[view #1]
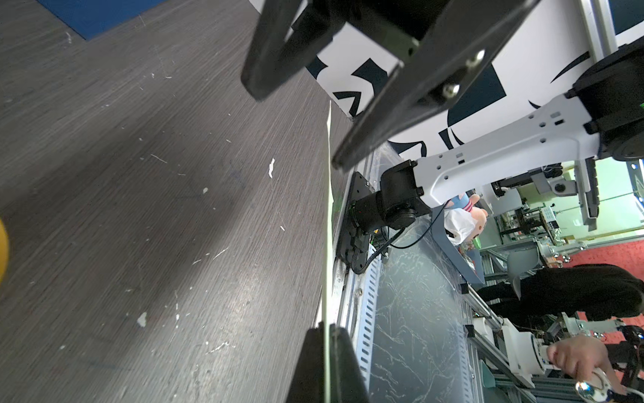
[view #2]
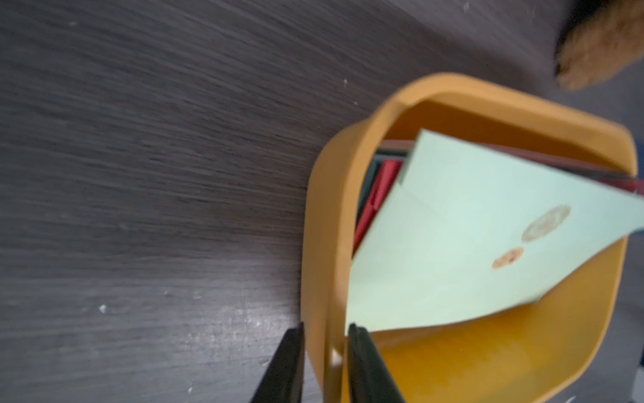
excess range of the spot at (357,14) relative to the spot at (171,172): 2.8 centimetres
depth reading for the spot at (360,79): 14.6 centimetres
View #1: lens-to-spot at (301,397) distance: 6.3 centimetres
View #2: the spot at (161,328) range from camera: 11.8 centimetres
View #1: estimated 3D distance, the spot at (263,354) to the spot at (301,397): 26.2 centimetres
